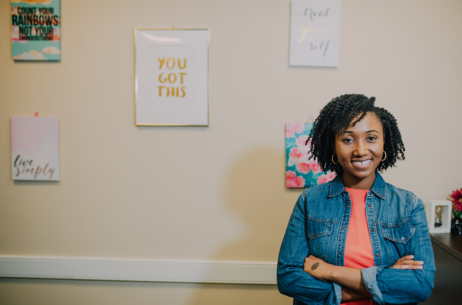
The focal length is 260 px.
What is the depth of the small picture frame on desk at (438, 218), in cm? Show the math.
Endpoints: (438, 200), (438, 233)
Actual span ≈ 17.3 cm
Apparent span = 233 − 200 = 33 px
Depth = focal length × actual span / apparent span = 260 × 17.3 / 33 = 136.3 cm
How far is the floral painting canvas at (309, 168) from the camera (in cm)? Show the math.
Endpoints: (310, 122), (310, 186)
Actual span ≈ 34.7 cm
Apparent span = 186 − 122 = 64 px
Depth = focal length × actual span / apparent span = 260 × 34.7 / 64 = 141.0 cm
